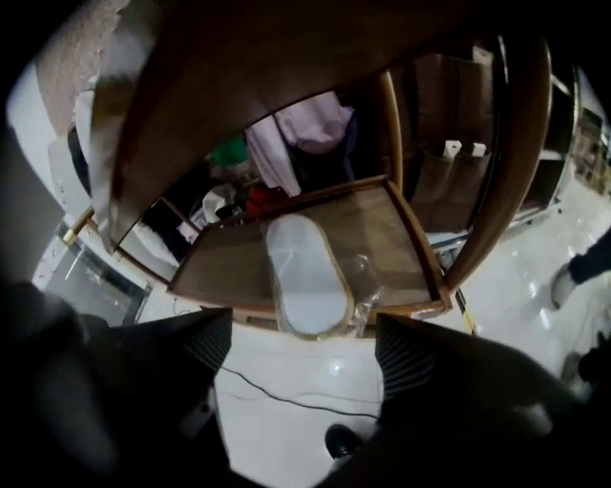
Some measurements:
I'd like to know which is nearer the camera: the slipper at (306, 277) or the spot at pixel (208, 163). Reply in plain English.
In the depth comparison of the slipper at (306, 277) and the spot at pixel (208, 163), the closer one is the slipper at (306, 277).
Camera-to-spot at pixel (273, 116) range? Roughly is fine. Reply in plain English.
The distance between the lens and the spot at pixel (273, 116) is 33 centimetres.
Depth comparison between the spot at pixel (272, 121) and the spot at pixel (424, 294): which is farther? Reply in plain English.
Measured from the camera, the farther of the spot at pixel (272, 121) and the spot at pixel (424, 294) is the spot at pixel (272, 121).
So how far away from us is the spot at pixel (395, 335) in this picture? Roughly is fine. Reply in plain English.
The camera's distance to the spot at pixel (395, 335) comes out to 6 centimetres.
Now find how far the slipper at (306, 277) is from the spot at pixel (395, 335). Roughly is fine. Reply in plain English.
The distance separating the spot at pixel (395, 335) and the slipper at (306, 277) is roughly 13 centimetres.
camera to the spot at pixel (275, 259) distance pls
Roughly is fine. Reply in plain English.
The spot at pixel (275, 259) appears at a camera distance of 23 centimetres.
